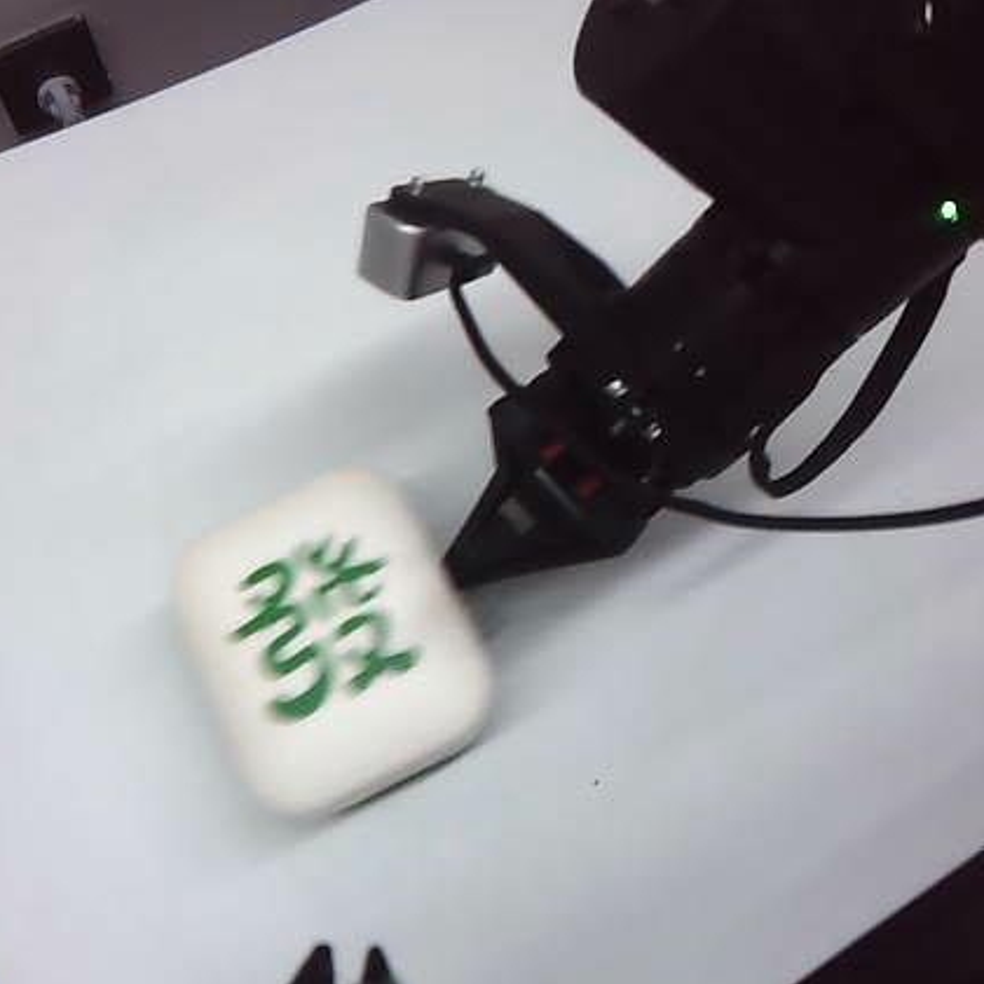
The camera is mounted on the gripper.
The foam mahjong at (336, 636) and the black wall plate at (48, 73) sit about 70.7 centimetres from each other.
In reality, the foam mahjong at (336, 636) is 8.6 centimetres wide.
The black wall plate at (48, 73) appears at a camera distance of 84.2 centimetres.
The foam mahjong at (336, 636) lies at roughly 33.6 centimetres from the camera.
